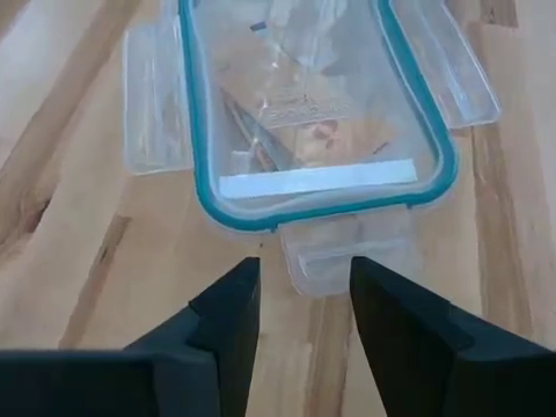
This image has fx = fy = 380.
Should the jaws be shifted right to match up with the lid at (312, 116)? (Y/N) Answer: Y.
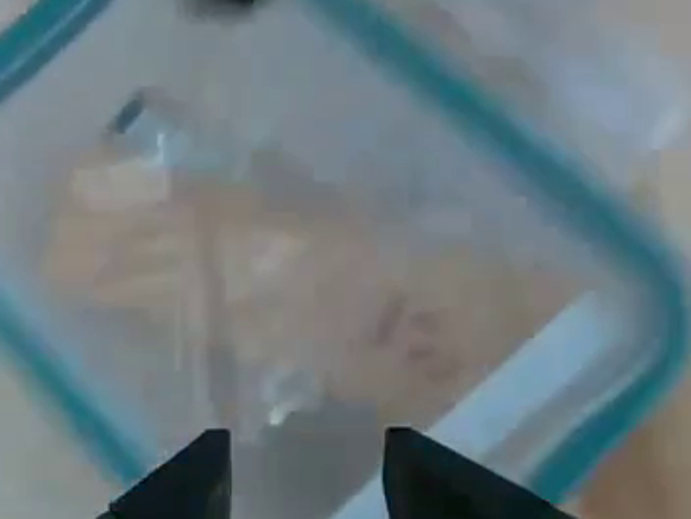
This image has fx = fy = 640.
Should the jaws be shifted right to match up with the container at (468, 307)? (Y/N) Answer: Y.
